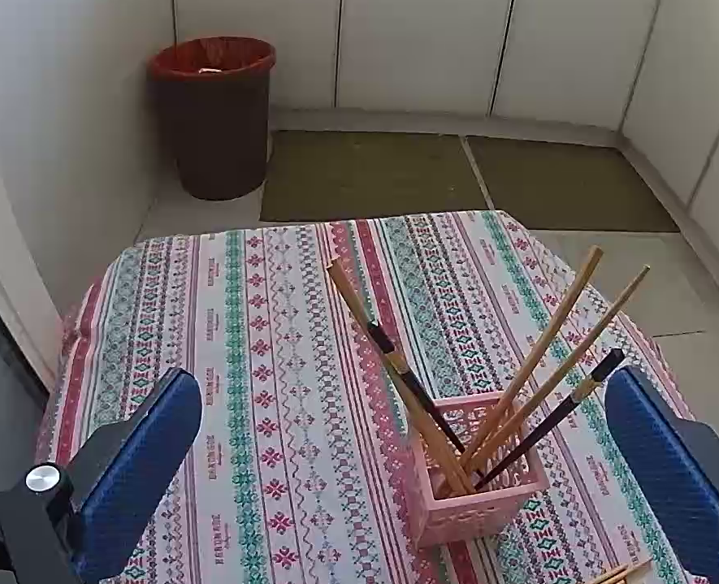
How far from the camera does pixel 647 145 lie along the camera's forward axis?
1121mm

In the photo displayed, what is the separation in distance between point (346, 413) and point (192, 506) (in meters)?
0.155

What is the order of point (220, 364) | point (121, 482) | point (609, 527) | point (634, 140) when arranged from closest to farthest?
1. point (121, 482)
2. point (609, 527)
3. point (220, 364)
4. point (634, 140)

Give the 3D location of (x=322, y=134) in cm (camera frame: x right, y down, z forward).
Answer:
(-10.2, -40.9, 126.4)

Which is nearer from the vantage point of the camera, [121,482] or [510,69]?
[121,482]

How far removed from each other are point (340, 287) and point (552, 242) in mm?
849

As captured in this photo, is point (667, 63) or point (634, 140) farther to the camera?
point (634, 140)

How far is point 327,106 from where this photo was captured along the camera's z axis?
120.1 centimetres

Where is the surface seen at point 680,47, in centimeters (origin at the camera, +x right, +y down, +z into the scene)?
(76.5, -57.2, 91.2)

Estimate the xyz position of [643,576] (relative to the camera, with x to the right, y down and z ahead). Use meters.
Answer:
(0.219, 0.239, 0.309)

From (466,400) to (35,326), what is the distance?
0.393 m

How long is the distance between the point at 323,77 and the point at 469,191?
17.80 inches

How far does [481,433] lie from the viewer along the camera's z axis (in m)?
0.328

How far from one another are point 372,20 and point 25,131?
32.23 inches

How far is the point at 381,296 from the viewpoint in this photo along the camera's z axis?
0.517m

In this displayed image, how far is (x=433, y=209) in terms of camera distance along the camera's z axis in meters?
1.072

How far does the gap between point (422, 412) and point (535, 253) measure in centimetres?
34.7

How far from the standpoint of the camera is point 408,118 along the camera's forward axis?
124.6cm

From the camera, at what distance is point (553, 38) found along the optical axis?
1.057 metres

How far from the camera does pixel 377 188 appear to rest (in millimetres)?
1115

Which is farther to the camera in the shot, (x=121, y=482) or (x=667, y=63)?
(x=667, y=63)

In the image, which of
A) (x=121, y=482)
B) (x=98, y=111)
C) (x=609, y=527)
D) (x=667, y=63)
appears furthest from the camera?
(x=667, y=63)

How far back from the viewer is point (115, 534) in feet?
0.258
